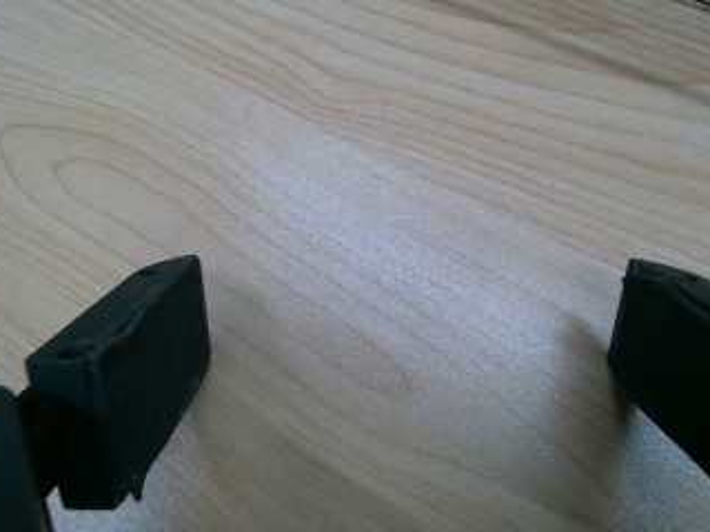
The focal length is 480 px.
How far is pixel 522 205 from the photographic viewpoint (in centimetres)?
11.6

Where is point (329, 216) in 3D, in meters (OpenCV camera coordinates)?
(-0.006, -0.012, 0.116)

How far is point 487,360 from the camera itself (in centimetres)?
9.9

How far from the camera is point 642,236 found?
11.1 cm

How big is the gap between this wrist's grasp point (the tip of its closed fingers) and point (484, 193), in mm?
34

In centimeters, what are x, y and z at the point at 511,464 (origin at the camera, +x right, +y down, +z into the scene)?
(3.0, 3.8, 9.0)

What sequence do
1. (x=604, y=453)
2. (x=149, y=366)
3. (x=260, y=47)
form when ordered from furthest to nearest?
(x=260, y=47)
(x=604, y=453)
(x=149, y=366)

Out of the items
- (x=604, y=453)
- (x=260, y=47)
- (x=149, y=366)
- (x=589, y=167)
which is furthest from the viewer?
(x=260, y=47)

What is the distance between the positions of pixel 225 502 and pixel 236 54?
0.12 metres

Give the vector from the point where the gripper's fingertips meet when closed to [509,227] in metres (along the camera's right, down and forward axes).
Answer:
(0.025, -0.018, 0.001)

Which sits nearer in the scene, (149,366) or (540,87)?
(149,366)

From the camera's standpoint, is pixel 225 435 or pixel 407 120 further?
pixel 407 120

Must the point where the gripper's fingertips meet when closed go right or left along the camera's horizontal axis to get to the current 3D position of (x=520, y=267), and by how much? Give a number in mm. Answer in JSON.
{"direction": "right", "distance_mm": 26}

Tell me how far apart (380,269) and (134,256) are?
0.06 metres

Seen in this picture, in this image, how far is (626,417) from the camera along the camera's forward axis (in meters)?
0.09

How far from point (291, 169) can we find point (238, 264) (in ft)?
0.09

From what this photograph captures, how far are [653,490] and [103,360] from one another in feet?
0.31

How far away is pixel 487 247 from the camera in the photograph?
0.11 m

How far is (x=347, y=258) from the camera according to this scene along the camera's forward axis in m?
0.11

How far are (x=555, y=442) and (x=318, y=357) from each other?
0.05 m

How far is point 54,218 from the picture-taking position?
0.12 metres

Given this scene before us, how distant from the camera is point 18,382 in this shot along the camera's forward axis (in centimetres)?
9.9

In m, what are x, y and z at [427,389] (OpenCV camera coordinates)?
(0.015, 0.025, 0.097)

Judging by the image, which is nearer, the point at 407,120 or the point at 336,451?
the point at 336,451

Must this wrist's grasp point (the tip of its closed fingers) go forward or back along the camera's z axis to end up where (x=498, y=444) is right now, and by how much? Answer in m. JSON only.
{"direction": "back", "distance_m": 0.020}

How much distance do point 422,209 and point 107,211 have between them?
7.6cm

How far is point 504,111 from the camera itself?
0.13 m
